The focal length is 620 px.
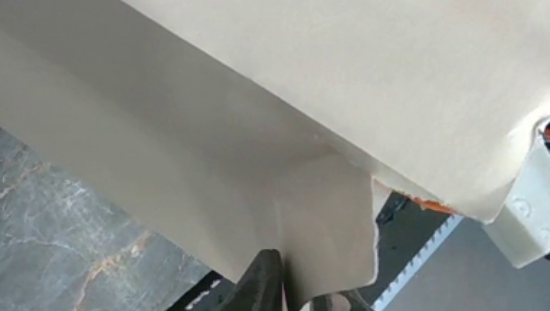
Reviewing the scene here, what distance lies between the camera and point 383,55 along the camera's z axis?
0.110 m

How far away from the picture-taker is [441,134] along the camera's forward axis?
11.1cm

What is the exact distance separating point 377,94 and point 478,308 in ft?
1.762

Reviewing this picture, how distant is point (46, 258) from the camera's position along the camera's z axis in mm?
314

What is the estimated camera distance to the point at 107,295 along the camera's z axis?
0.337 metres

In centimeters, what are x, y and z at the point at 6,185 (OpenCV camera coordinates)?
(-12.6, 1.4, 29.8)

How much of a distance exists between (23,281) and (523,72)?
0.268 metres

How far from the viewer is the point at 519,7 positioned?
11.3 cm

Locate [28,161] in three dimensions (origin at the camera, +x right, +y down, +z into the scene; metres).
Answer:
(-0.118, 0.003, 0.304)

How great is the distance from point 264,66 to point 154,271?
0.267 m

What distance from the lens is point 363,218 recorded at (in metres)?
0.113

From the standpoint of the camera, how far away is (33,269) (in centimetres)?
31.0

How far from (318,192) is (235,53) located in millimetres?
33

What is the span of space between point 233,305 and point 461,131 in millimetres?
51

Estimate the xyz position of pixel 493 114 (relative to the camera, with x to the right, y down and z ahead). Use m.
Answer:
(0.040, -0.007, 0.112)

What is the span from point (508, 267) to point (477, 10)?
567 mm

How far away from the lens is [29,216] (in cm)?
30.6

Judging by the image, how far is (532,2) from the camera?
113 millimetres
